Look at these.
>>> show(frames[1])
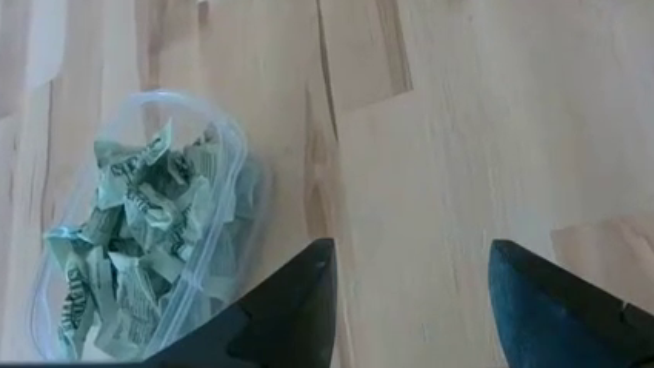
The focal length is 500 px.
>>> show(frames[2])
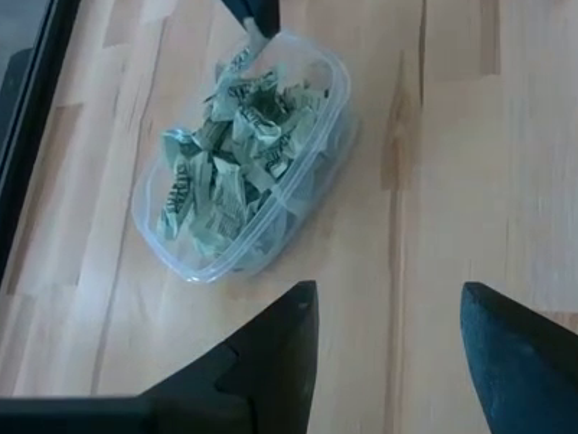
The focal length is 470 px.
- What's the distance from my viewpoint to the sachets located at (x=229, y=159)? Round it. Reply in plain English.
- Its depth is about 0.27 m.
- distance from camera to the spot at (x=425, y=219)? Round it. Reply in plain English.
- I'd say 0.24 m.
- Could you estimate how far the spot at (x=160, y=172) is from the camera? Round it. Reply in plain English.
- Maybe 0.29 m.
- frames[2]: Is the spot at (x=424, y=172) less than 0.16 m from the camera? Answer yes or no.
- No
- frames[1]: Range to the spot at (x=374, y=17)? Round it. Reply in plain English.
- Approximately 0.26 m.
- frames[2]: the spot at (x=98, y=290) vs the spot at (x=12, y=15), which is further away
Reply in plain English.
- The spot at (x=12, y=15), I'd say.
